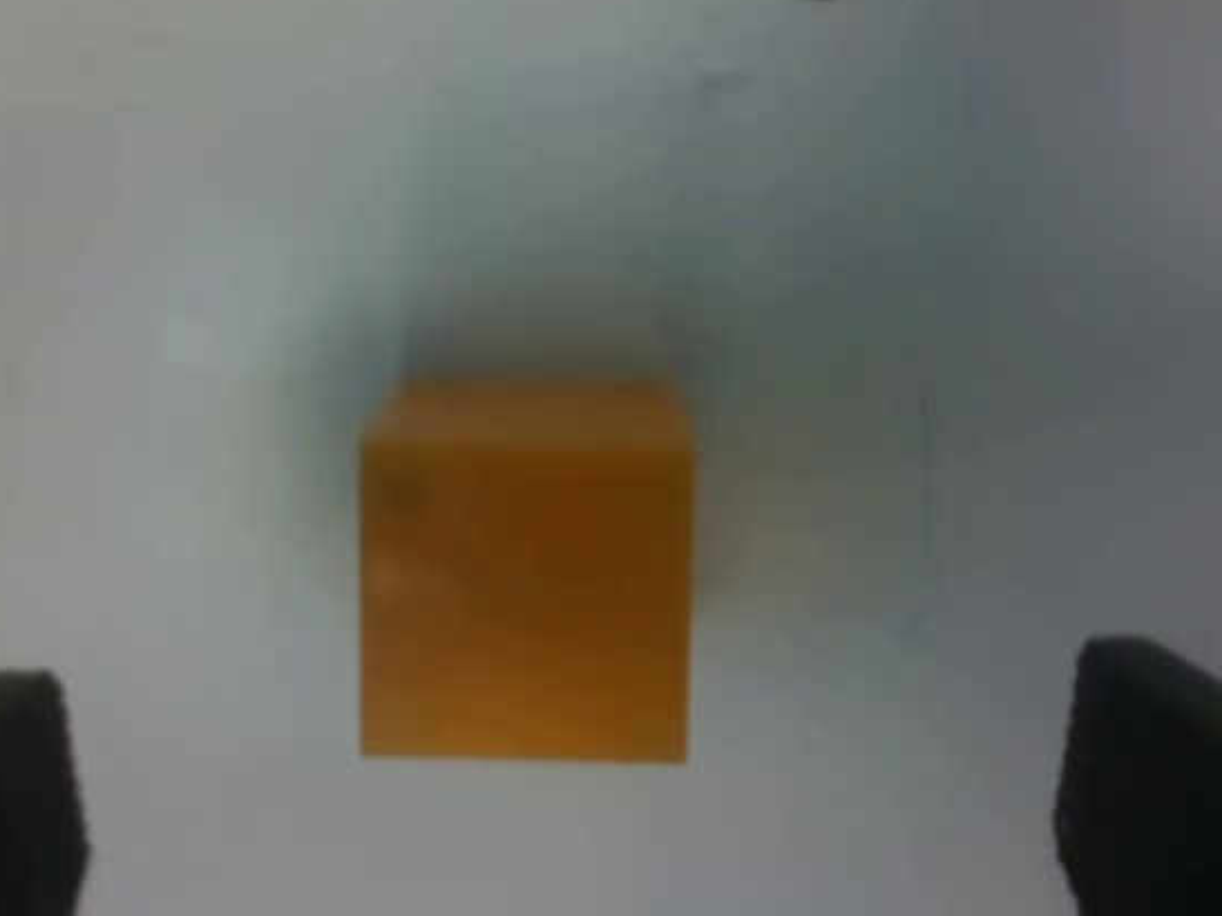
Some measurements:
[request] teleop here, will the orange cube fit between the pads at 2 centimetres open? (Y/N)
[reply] N
